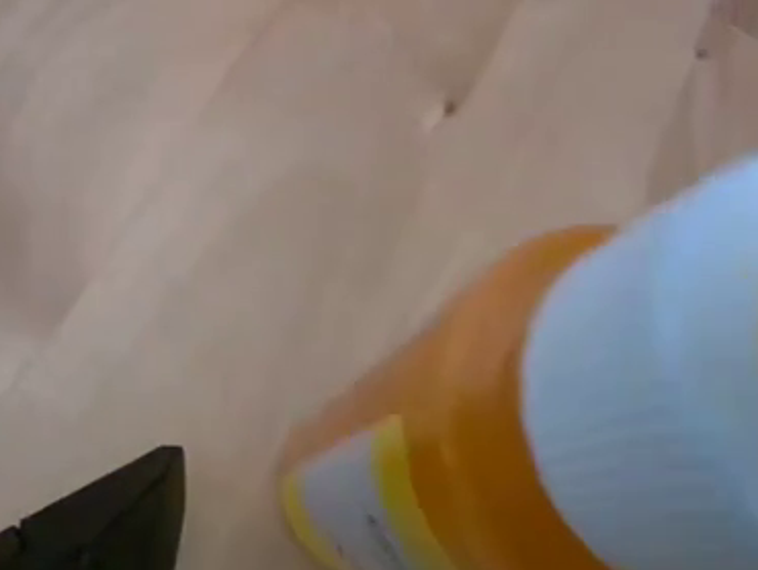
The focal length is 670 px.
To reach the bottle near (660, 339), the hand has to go right.
